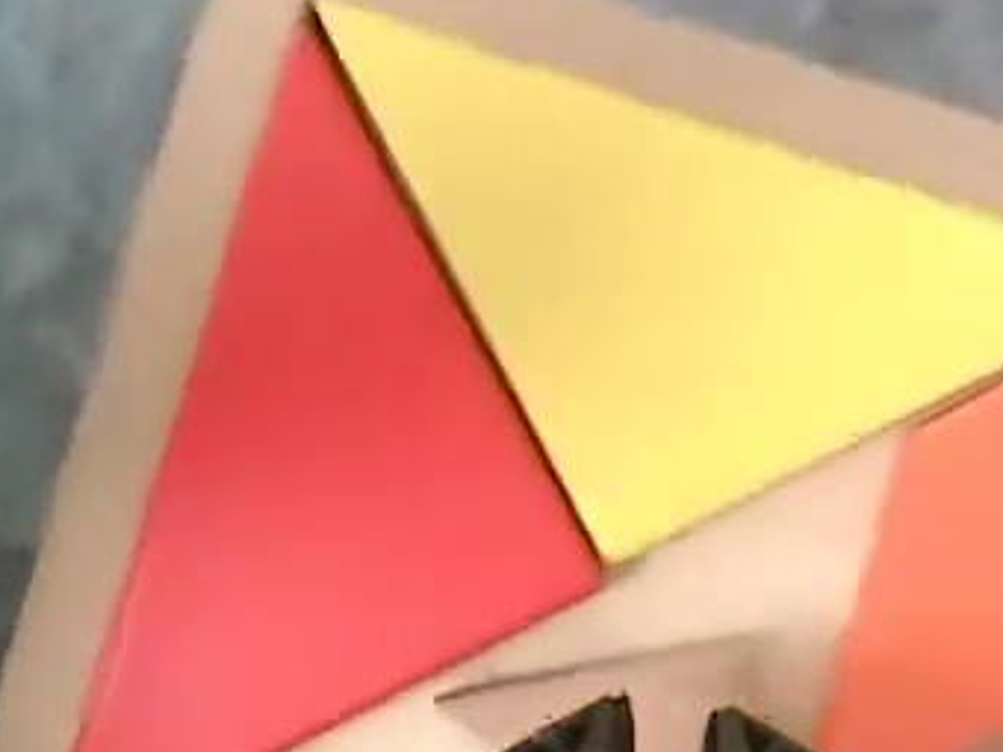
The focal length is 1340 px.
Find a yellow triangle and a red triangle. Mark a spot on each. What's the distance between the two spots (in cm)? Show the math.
Yellow triangle: at (706, 308), depth: about 14.7 cm
Red triangle: at (358, 517), depth: about 14.9 cm
Gap in the image plane: about 4.5 cm
Depth gap = 14.9 - 14.7 = 0.2 cm
Straight-line distance = sqrt(gap in the image plane^2 + depth gap^2) = sqrt(4.5^2 + 0.2^2) = 4.5 cm
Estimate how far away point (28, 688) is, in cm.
15.0
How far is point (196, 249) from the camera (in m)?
0.148
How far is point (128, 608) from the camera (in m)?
0.149
